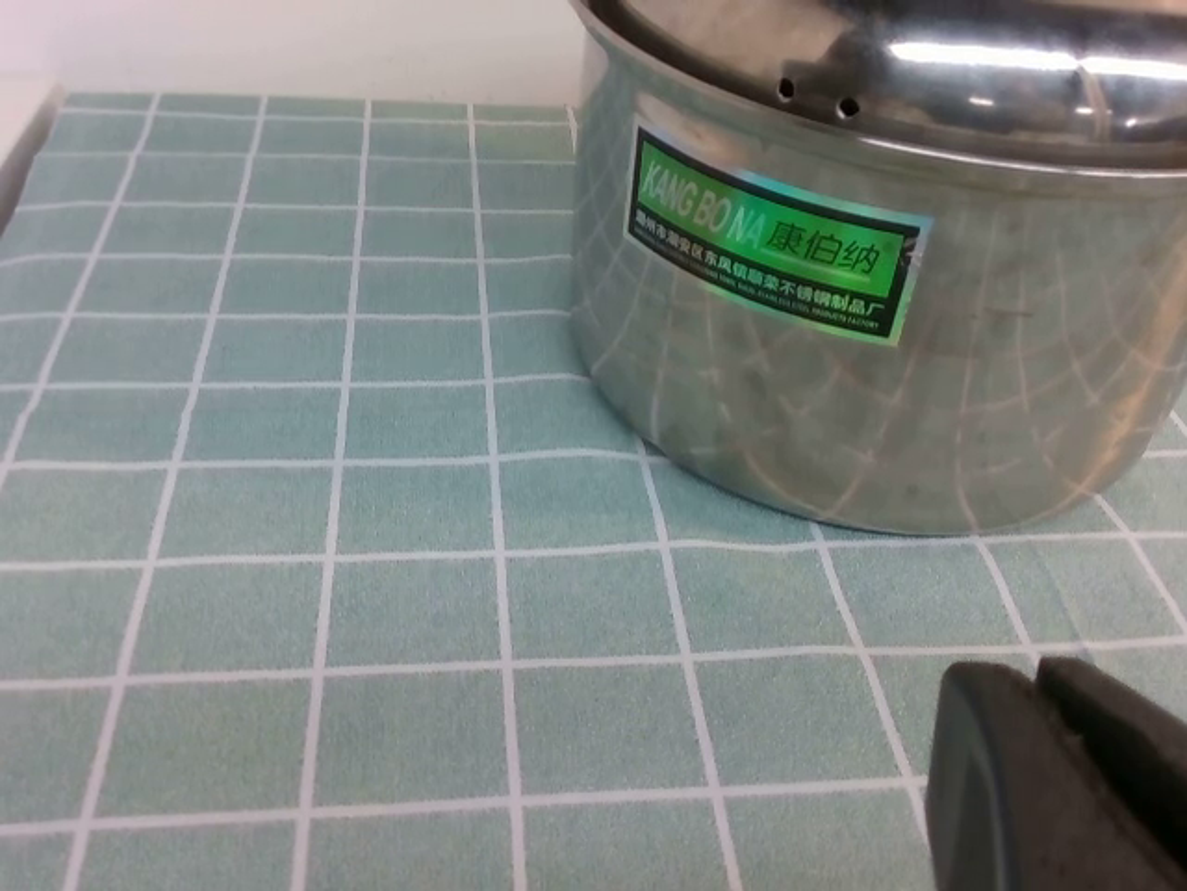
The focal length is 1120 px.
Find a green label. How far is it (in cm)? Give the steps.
Position in the image: (781, 249)
Edge pixels: (631, 196), (912, 285)
Size in the image = sqrt((912 - 631)^2 + (285 - 196)^2) = 295 px
Real size ≈ 8.4 cm
Distance from the camera = focal length * real size / size in the image = 1120 * 8.4 / 295 = 31.9 cm
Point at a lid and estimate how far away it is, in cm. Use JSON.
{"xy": [1041, 82], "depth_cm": 26.2}
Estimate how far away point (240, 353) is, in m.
0.406
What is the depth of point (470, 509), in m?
0.353
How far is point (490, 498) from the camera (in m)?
0.358
